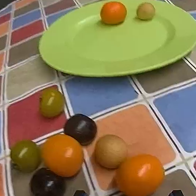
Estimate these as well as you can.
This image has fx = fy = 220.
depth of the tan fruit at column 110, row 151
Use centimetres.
16.2 cm
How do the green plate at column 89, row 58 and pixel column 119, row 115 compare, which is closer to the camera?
Pixel column 119, row 115
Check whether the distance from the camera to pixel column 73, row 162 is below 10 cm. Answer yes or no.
No
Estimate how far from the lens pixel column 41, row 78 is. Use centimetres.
27.8 cm
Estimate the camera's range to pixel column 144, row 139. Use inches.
7.4 in
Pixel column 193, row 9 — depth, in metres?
0.358 m
